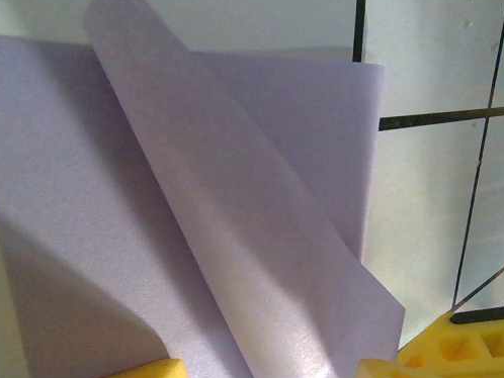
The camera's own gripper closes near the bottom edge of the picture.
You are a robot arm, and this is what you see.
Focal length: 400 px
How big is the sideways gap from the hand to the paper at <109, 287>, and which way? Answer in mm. Just about 30 millimeters to the left.
